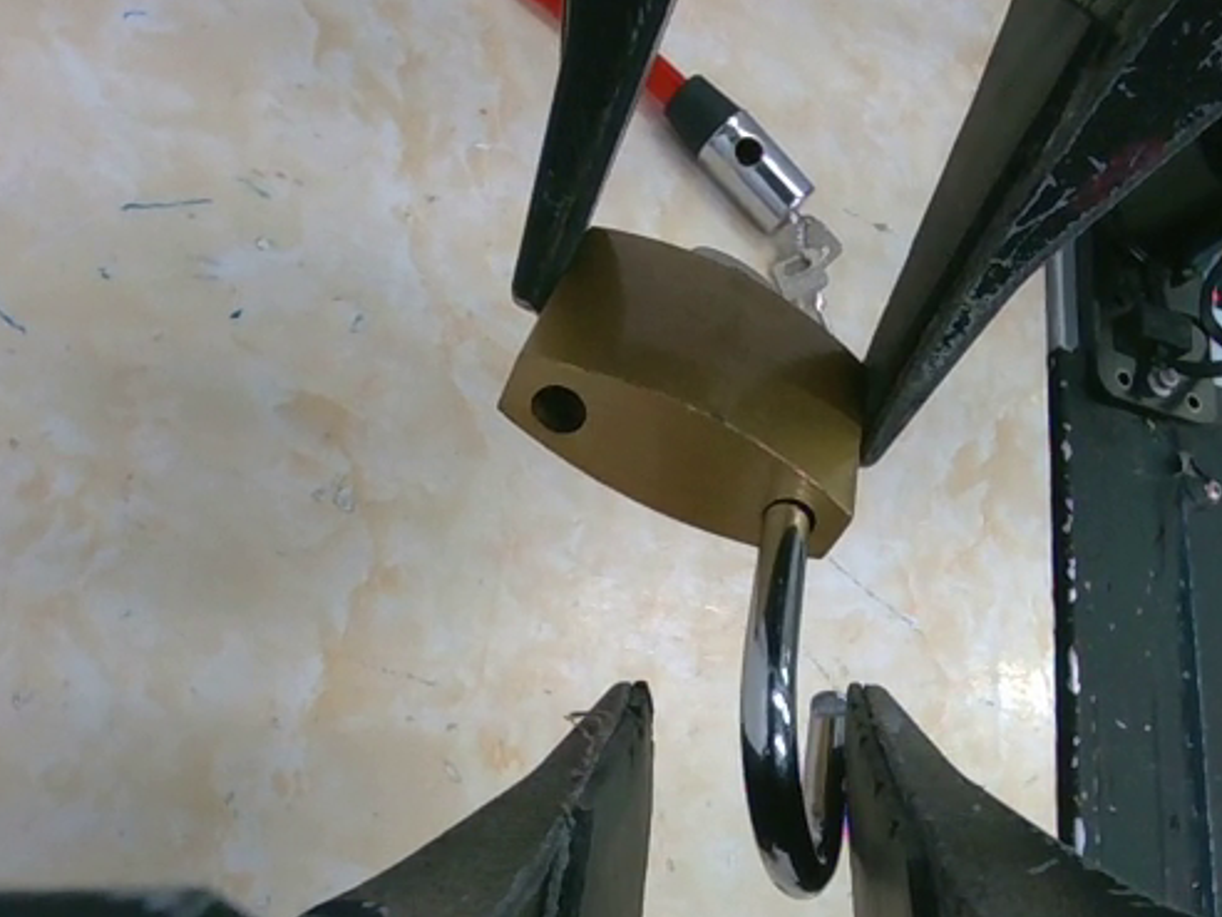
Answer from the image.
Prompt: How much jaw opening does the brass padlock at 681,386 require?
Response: 46 mm

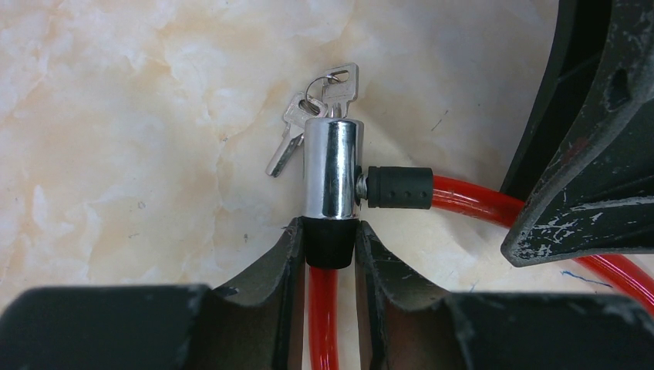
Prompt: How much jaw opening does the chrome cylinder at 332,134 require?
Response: 23 mm

